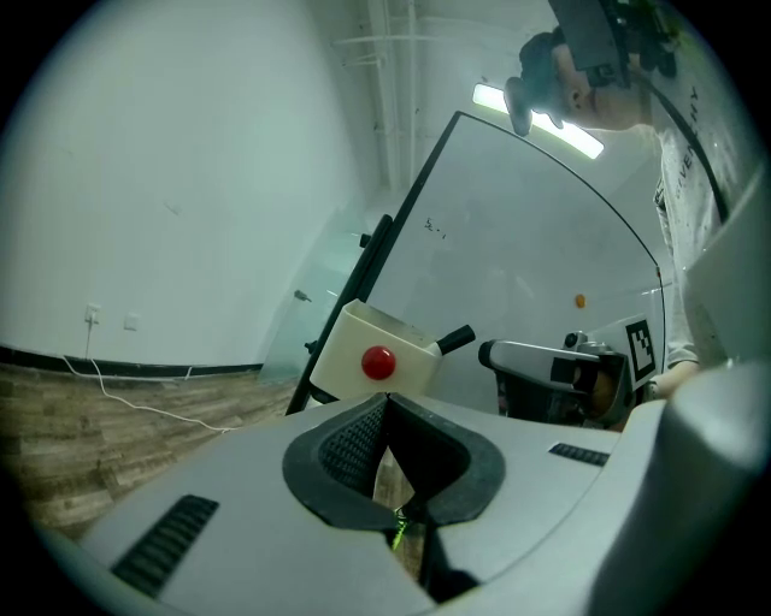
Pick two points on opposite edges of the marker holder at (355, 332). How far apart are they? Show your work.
True size ≈ 11.0 cm
Opposite edges: (328, 339), (426, 388)
Apparent size = √((426 − 328)² + (388 − 339)²) = 110 px
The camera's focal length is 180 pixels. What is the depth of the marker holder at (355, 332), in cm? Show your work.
Distance = focal length × true size / apparent size = 180 × 11.0 / 110 = 18.0 cm
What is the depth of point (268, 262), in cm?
148.9
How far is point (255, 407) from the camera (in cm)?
128.7
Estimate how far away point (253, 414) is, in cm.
118.8
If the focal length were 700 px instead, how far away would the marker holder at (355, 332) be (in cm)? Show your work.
Distance = focal length × true size / apparent size = 700 × 11.0 / 110 = 70.0 cm
